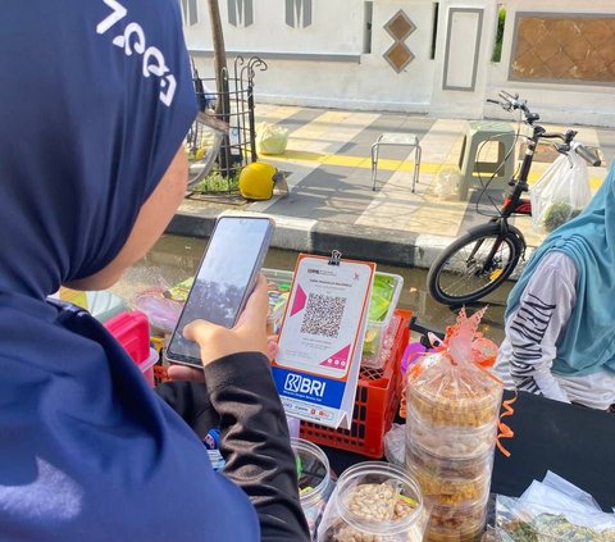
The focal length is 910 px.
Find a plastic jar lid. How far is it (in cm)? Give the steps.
Pixel: (379, 478)
Edge pixels: (337, 482), (422, 511)
Size in the image = sqrt((422 - 337)^2 + (511 - 482)^2) = 90 px
True size ≈ 9.7 cm
Depth = focal length * true size / size in the image = 910 * 9.7 / 90 = 98.1 cm
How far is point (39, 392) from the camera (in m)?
0.67
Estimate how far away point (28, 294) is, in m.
0.71
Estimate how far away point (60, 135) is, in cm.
69.5
